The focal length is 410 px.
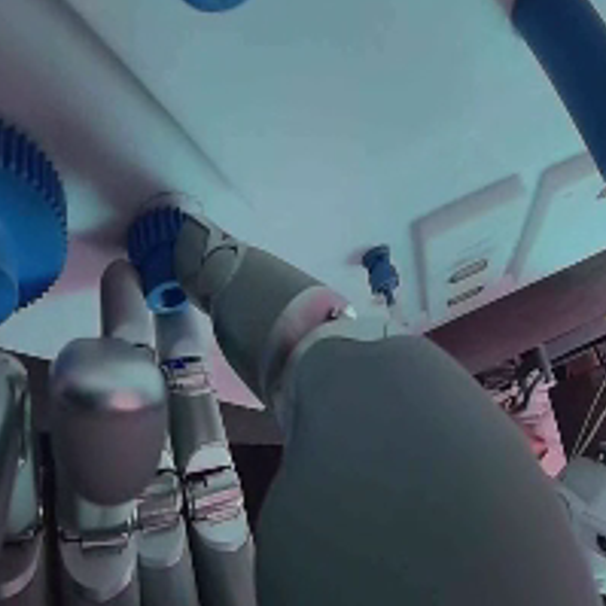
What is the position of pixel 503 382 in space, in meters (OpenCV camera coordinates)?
(0.804, 0.226, 1.530)

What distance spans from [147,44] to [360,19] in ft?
0.147

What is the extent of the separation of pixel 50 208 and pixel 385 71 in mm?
85

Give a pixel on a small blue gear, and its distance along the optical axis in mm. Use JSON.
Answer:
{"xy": [162, 239], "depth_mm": 109}

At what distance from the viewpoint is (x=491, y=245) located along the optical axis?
0.679 feet

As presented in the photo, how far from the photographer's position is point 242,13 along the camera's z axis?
0.250 ft

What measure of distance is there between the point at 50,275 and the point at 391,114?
102 millimetres

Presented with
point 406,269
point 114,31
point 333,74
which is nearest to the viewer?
point 114,31

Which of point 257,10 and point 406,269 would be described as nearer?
point 257,10

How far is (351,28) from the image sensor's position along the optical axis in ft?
0.287

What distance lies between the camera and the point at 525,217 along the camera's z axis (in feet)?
0.664

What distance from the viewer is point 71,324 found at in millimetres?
146

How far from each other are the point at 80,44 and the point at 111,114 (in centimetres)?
1.8

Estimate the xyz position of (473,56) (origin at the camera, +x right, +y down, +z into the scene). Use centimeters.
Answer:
(4.6, -5.5, 10.3)

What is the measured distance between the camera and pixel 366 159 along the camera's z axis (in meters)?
0.132

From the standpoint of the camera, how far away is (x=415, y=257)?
0.210 m

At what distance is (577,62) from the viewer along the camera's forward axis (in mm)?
72

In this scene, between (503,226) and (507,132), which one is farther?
(503,226)
